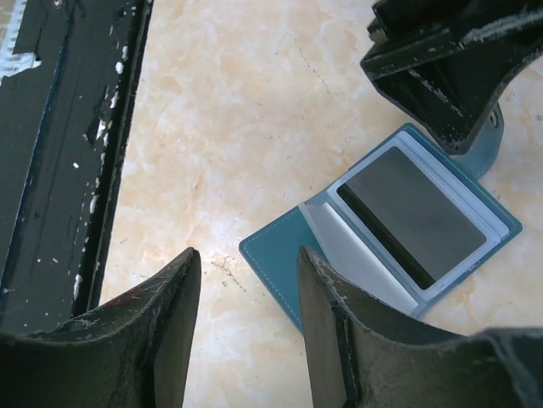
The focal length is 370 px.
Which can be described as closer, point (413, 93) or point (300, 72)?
point (413, 93)

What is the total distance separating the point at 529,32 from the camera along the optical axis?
0.140 metres

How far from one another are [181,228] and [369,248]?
5.31 inches

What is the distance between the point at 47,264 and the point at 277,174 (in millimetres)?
190

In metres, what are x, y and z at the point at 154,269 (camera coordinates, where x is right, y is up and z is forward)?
(-0.086, -0.048, 0.267)

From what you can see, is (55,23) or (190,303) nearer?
(190,303)

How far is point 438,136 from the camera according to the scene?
0.707 feet

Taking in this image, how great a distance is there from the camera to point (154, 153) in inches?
11.57

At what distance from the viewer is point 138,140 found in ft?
0.981

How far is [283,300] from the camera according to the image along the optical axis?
8.69 inches

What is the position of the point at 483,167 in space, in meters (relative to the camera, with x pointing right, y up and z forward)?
(0.143, 0.025, 0.253)

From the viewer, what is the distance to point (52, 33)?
0.335m

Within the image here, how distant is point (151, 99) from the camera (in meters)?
0.309

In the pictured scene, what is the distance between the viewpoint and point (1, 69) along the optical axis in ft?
1.083

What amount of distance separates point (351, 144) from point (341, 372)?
0.218m

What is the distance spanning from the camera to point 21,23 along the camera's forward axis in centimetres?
34.3

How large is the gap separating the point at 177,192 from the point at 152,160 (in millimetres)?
36

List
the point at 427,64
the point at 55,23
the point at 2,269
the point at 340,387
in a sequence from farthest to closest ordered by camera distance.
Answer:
the point at 55,23 > the point at 2,269 > the point at 427,64 > the point at 340,387

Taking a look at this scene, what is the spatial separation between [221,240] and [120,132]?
0.130 m

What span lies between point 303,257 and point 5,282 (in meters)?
0.260

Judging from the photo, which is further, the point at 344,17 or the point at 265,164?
the point at 344,17

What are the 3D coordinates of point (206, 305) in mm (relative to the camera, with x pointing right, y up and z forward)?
(-46, -71, 255)

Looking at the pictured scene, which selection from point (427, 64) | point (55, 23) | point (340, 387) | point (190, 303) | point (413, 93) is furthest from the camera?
point (55, 23)
